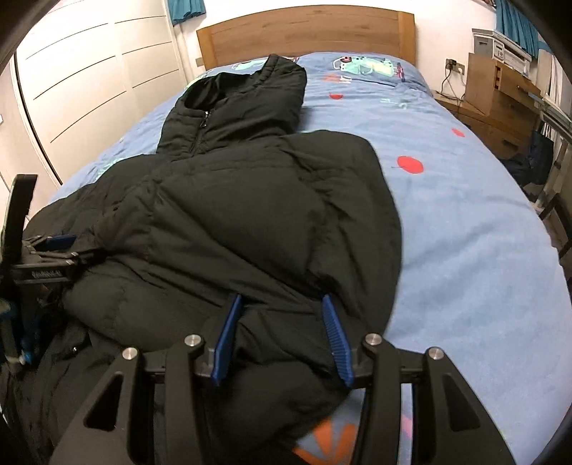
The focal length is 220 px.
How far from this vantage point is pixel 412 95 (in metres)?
0.567

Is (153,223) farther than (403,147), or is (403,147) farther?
(403,147)

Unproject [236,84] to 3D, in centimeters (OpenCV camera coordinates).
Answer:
(-11.0, -37.4, 42.0)

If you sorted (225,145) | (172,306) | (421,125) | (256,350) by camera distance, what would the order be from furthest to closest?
(421,125) > (225,145) > (172,306) > (256,350)

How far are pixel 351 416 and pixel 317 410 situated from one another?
38mm

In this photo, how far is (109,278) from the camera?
0.128 metres

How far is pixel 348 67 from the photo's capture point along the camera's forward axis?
0.782 meters

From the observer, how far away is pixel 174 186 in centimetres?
14.2

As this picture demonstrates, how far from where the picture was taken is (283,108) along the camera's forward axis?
1.008 feet

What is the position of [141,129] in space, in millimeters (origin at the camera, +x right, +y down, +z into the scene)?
(-536, -427, 630)

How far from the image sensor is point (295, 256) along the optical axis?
0.115 m

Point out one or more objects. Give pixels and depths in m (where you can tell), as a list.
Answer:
- blue patterned bed cover (464,214): 0.196 m
- wooden headboard (306,36)
- wooden cabinet (499,93)

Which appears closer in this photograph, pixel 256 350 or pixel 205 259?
pixel 256 350

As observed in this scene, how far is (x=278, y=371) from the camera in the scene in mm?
95

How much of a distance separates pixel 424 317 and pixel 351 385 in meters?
0.120

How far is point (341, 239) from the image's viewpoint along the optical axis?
0.119 meters

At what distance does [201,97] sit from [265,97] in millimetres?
190

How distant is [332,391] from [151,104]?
6.041ft
